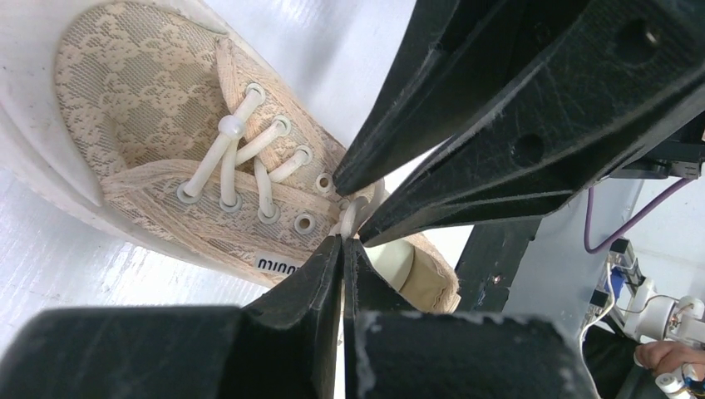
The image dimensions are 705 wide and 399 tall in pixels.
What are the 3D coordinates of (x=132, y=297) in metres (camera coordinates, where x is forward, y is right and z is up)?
(0.177, -0.111, -0.046)

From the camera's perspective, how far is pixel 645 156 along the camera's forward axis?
1.000 feet

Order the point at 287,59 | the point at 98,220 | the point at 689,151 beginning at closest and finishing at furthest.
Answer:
the point at 98,220 → the point at 287,59 → the point at 689,151

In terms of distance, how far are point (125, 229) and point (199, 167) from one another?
3.5 cm

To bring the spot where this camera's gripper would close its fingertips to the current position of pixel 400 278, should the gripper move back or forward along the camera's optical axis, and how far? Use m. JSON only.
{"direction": "forward", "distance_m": 0.087}

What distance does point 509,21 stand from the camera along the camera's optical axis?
0.104 meters

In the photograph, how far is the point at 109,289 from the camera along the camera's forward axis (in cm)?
17.0

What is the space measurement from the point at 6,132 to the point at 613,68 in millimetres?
156

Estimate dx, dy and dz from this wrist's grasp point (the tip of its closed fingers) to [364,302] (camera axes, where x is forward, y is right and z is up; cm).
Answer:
(-6.8, 0.6, -0.6)

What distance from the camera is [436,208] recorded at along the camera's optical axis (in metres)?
0.127

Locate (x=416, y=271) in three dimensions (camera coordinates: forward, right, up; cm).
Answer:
(23.5, 3.8, -4.4)

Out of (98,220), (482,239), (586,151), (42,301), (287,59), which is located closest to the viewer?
(586,151)

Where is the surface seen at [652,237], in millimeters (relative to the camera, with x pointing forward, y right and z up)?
(1900, 1570, -178)

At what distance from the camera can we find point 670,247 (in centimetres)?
184.2

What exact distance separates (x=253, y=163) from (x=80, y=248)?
90 mm

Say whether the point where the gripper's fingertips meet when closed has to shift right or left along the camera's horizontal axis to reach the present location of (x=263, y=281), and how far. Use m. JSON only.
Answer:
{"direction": "left", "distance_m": 0.038}

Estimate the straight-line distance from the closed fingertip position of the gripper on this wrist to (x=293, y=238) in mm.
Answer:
23

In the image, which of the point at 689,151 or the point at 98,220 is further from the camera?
the point at 689,151

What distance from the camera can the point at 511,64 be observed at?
0.126 meters

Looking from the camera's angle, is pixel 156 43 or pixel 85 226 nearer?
pixel 156 43

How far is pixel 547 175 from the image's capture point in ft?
0.403

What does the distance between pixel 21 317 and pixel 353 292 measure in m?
0.157

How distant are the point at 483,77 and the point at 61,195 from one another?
0.149m

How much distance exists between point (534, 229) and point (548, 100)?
43.0 cm

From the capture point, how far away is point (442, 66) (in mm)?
111

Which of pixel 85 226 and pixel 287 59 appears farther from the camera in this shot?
pixel 287 59

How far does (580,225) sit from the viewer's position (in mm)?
585
